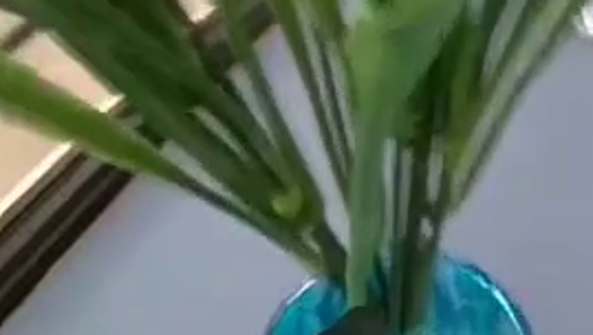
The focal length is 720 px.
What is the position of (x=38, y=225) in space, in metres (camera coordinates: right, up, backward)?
(-0.097, -0.023, -0.298)

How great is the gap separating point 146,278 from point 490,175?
0.468 feet

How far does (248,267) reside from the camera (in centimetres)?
28.2

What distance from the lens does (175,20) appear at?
0.094 m

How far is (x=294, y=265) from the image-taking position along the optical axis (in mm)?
278

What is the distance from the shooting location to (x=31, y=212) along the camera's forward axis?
30.1cm

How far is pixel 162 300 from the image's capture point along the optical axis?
0.280 m

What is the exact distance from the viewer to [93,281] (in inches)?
11.50

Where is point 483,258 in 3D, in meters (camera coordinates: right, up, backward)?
(0.071, -0.035, -0.262)

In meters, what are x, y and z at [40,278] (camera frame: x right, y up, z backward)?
(-0.097, -0.044, -0.298)

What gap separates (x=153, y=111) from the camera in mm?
97

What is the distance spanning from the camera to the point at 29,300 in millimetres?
291

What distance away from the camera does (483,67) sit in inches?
3.62
